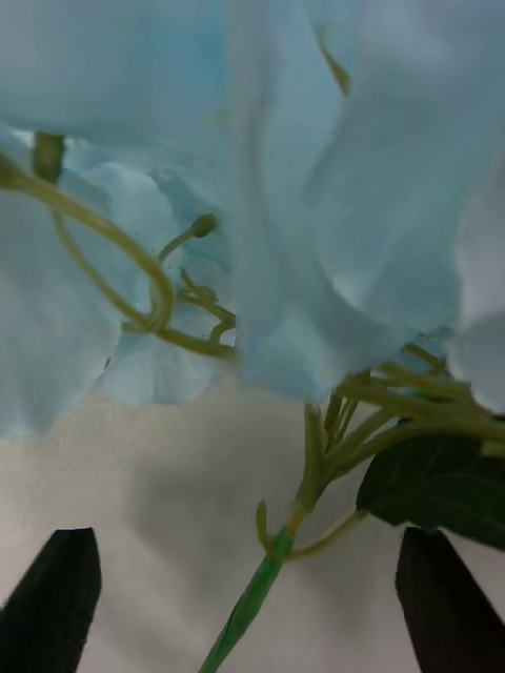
Q: the depth at the surface at (46, 450)?
A: 0.126 m
Q: The surface at (69, 614) and the surface at (238, 525): which is further from the camera?
A: The surface at (238, 525)
Q: What depth would a depth sensor at the camera report for the surface at (115, 402)?
A: 0.125 m
Q: Depth of the surface at (170, 506) from the viewer?
A: 0.126 m
Q: the depth at the surface at (253, 608)?
A: 0.126 m
Q: What's the depth to the surface at (73, 436)?
A: 0.126 m
Q: Tell me the distance between the surface at (238, 525) and the surface at (170, 506).
A: 0.021 m
